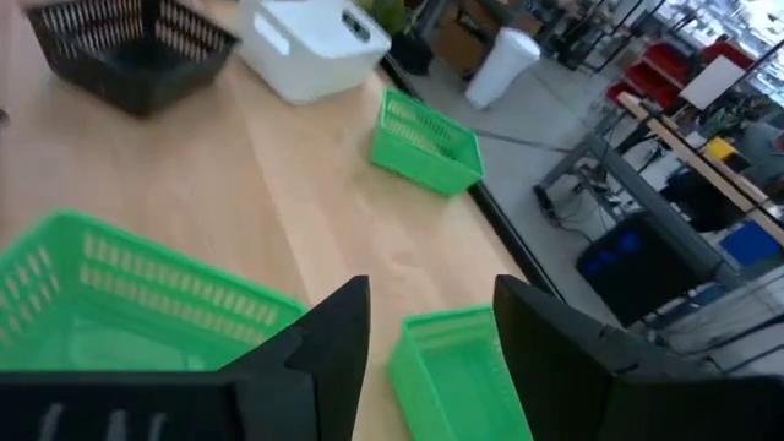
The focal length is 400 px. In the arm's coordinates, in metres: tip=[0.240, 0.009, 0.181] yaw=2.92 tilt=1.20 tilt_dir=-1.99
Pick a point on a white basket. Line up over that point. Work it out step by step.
White basket: at (314, 48)
Spot straight below the gripper: below the image
Gap right in the image: about -0.053 m
Gap up in the image: about 0.384 m
Image right, in the arm's axes = (cos(yaw), sin(yaw)) = (cos(2.92), sin(2.92)) = (-0.976, 0.220)
Image up, in the arm's axes = (-sin(yaw), cos(yaw)) = (-0.220, -0.976)
Move = gap right * image right + gap up * image up = -0.053 * (-0.976, 0.220) + 0.384 * (-0.220, -0.976) = (-0.033, -0.386) m
Goal = tip + move = (0.240, 0.009) + (-0.033, -0.386) = (0.207, -0.377) m
Length of the move = sqrt((-0.033)^2 + (-0.386)^2) = 0.387 m
Lined up to begin with (within 0.02 m)? 0.387 >= 0.02, so no
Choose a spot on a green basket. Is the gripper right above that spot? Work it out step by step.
Green basket: at (409, 153)
Spot straight below the gripper: below the image
Gap right in the image: about 0.093 m
Gap up in the image: about 0.336 m
Image right, in the arm's axes = (cos(yaw), sin(yaw)) = (cos(2.92), sin(2.92)) = (-0.976, 0.220)
Image up, in the arm's axes = (-sin(yaw), cos(yaw)) = (-0.220, -0.976)
Move = gap right * image right + gap up * image up = 0.093 * (-0.976, 0.220) + 0.336 * (-0.220, -0.976) = (-0.165, -0.307) m
Goal = tip + move = (0.240, 0.009) + (-0.165, -0.307) = (0.075, -0.298) m
Length of the move = sqrt((-0.165)^2 + (-0.307)^2) = 0.349 m
Lined up (within 0.02 m)? 0.349 >= 0.02, so no
